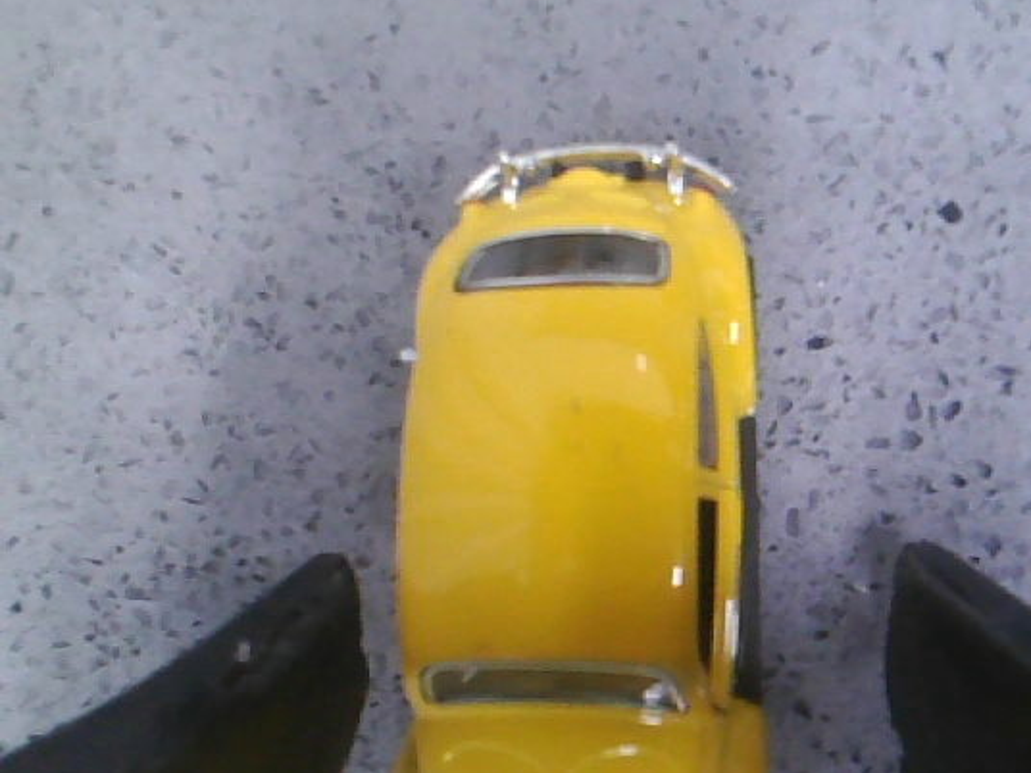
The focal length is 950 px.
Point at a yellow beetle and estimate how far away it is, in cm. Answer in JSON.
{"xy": [583, 756], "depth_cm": 10.3}
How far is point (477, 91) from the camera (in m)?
0.155
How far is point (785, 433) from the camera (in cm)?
13.9
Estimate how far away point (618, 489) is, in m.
0.102
